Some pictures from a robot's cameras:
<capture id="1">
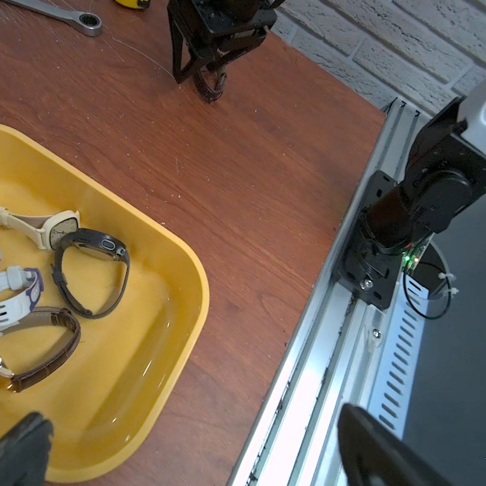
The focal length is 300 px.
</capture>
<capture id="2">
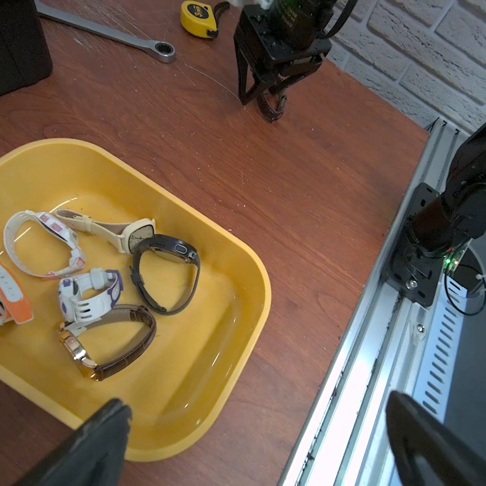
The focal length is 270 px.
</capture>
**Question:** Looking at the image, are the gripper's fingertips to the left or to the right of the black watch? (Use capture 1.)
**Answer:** right

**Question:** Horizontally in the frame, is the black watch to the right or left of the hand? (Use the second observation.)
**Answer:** left

